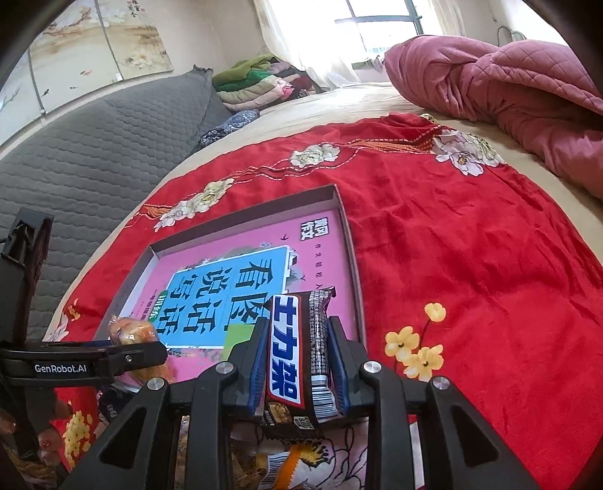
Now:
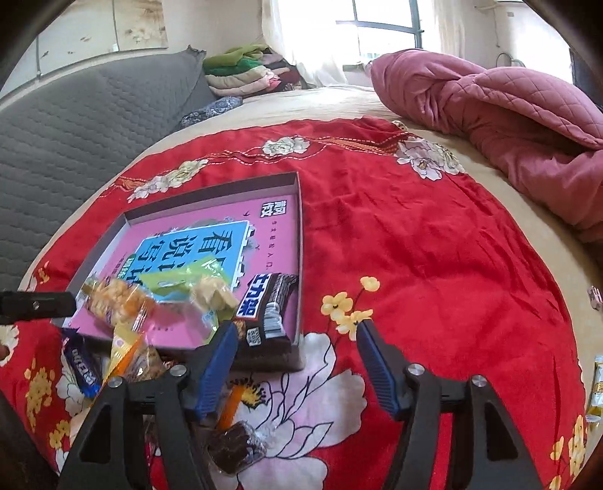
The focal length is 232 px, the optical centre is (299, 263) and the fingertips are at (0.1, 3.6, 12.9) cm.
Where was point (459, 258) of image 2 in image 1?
[522, 268]
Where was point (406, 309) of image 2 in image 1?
[477, 339]
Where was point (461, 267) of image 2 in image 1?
[523, 278]
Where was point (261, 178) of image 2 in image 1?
[295, 195]
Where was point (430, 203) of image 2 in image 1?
[481, 205]
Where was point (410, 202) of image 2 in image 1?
[462, 207]
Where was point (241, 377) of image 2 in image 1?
[300, 437]
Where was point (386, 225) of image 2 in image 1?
[444, 238]
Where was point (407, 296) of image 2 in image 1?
[475, 322]
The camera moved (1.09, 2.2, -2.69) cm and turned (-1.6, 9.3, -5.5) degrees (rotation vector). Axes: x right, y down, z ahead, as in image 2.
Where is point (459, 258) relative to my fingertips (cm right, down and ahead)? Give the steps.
Same point in image 1: (522, 268)
Lens distortion: too large to triangulate
Depth ≈ 18.4 cm
Right of the camera ≈ 15.5 cm
Down from the camera ≈ -0.5 cm
From the fingertips = (right, down, depth) - fingertips = (15.5, -0.5, 18.4) - (0.1, 3.6, 12.9) = (15.4, -4.1, 5.5) cm
Would closing now pinch that exact spot? no
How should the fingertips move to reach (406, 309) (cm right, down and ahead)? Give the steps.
Same point in image 1: (477, 339)
Lens distortion: too large to triangulate
Depth ≈ 15.8 cm
Right of the camera ≈ 8.1 cm
Down from the camera ≈ 3.4 cm
From the fingertips = (right, down, depth) - fingertips = (8.1, 3.4, 15.8) - (0.1, 3.6, 12.9) = (8.0, -0.2, 2.9) cm
Would closing now pinch that exact spot? no
